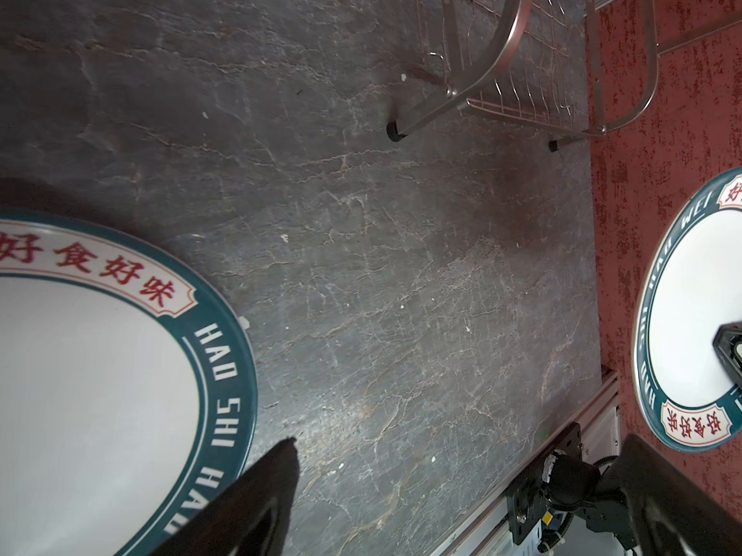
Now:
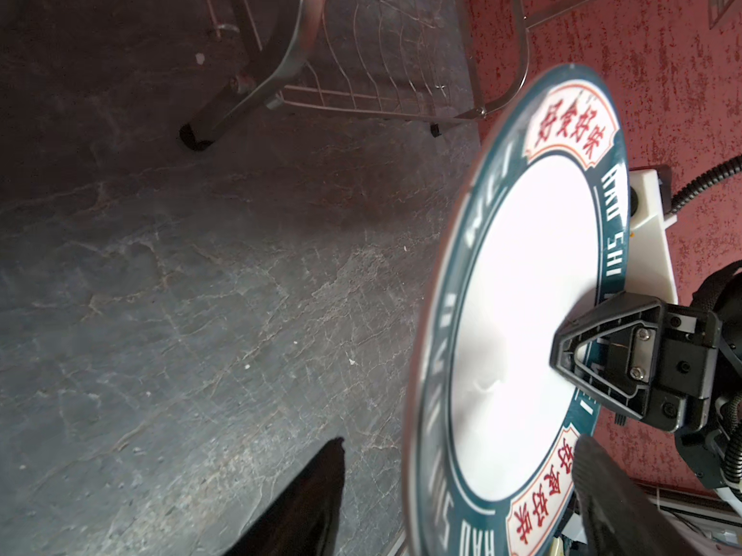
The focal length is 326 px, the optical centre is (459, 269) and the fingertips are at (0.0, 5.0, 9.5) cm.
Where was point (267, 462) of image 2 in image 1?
[404, 386]
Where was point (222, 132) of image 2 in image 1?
[414, 129]
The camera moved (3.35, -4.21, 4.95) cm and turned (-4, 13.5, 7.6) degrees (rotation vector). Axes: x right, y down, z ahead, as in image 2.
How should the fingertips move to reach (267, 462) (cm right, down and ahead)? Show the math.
Same point in image 1: (404, 386)
Lens distortion: small
With the camera's turn undone = (404, 386) rotated by (4, -13.5, -7.6) degrees = (338, 379)
Parallax in y = 379 - 462 = -83 px
Pixels from centre = 379 - 269 = 110 px
Depth = (focal length * move down - pixels from centre * move ahead) / parallax = (326 * (-4.21) - 110 * 4.95) / (-83) = (-1372.46 - 544.5) / (-83) = -1916.96 / (-83) = 23.1 cm
Right of the camera: about -13.7 cm
Down from the camera: about 12.9 cm
Offset = (right, down, depth) - fingertips = (-13.7, 12.9, 23.1) - (0.0, 5.0, 9.5) = (-13.7, 7.9, 13.6) cm
Would closing now pinch that exact spot? no
